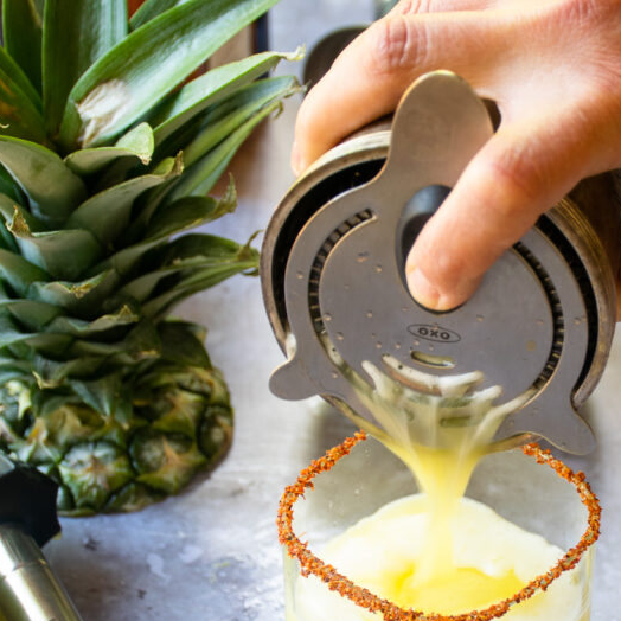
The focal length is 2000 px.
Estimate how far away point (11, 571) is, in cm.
58.6
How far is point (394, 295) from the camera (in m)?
0.474
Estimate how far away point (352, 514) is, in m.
0.557
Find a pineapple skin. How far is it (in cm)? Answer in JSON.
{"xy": [100, 440], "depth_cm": 63.5}
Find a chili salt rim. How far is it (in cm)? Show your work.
Position in the image: (409, 613)
Endpoints: (285, 548), (588, 548)
Span in the image = 588 − 285 = 303 px
Actual span ≈ 7.7 cm
Distance = focal length × actual span ÷ span in the image = 2000 × 7.7 ÷ 303 = 50.8 cm
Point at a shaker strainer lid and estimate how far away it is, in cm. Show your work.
Position in the image: (375, 301)
Endpoints: (302, 180), (593, 439)
Span in the image = √((593 − 302)² + (439 − 180)²) = 390 px
Actual span ≈ 9.3 cm
Distance = focal length × actual span ÷ span in the image = 2000 × 9.3 ÷ 390 = 47.7 cm
